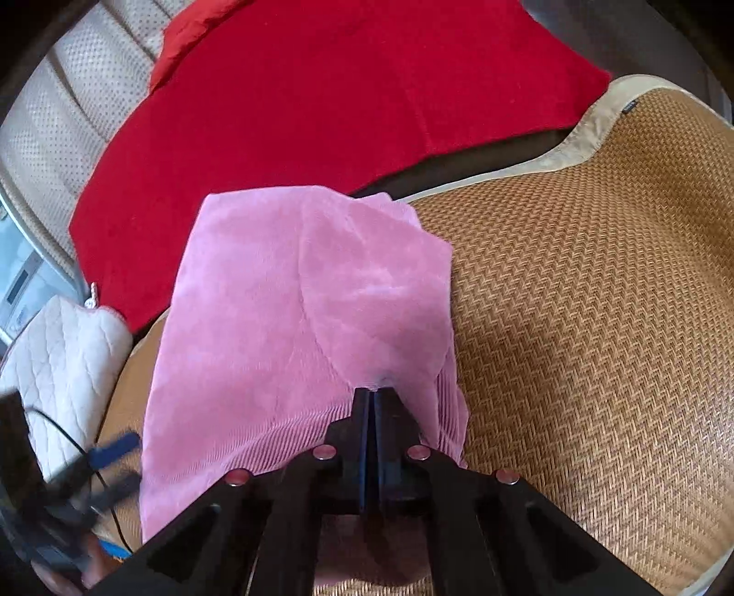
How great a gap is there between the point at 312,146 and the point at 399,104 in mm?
144

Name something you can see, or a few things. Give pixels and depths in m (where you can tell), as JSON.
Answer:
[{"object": "woven tan mat", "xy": [597, 321]}, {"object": "pink corduroy garment", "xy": [285, 330], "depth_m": 0.152}]

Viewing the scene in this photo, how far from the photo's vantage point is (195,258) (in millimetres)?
169

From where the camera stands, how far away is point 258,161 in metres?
0.38

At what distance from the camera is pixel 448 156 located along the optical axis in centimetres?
33.9

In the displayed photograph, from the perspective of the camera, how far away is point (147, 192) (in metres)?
0.41

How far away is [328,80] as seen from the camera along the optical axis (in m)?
0.32

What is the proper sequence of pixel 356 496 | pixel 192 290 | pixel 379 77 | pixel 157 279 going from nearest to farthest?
pixel 356 496, pixel 192 290, pixel 379 77, pixel 157 279

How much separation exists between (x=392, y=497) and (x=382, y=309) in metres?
0.11

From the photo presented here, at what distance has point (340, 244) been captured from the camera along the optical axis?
7.11 inches

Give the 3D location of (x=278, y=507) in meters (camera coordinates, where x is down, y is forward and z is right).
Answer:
(0.044, 0.054, -0.022)

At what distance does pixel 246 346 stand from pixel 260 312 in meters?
0.02

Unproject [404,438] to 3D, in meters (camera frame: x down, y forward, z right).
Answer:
(0.038, 0.085, 0.010)

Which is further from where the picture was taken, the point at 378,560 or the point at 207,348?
the point at 207,348

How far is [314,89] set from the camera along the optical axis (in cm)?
32.3

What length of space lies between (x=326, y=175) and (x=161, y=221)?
0.37 metres

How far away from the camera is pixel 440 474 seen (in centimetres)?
6.8

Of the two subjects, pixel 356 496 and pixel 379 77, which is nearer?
pixel 356 496
